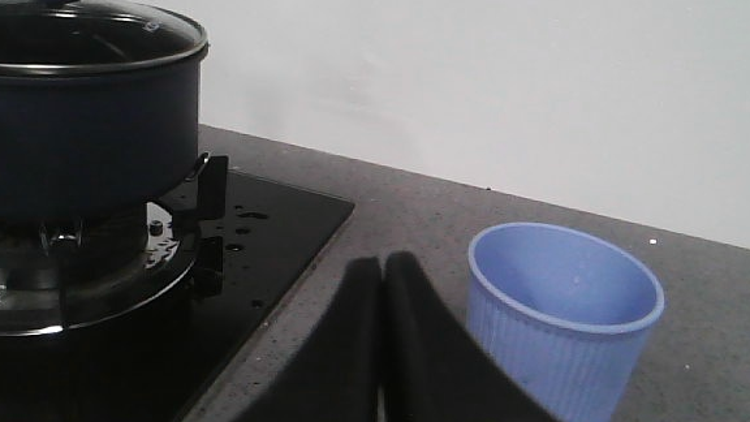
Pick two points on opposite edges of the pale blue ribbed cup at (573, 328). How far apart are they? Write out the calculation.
Physical size ≈ 7.2 cm
Edge pixels: (471, 279), (637, 360)
Apparent size = √((637 - 471)² + (360 - 279)²) = 185 px
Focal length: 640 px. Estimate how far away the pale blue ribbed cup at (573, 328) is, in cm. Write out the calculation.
Distance = focal length · physical size / apparent size = 640 · 7.2 / 185 = 24.9 cm
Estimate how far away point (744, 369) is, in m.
0.402
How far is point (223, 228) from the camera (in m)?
0.475
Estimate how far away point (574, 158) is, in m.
0.593
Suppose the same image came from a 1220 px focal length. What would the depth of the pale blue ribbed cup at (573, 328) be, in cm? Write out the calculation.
Distance = focal length · physical size / apparent size = 1220 · 7.2 / 185 = 47.5 cm
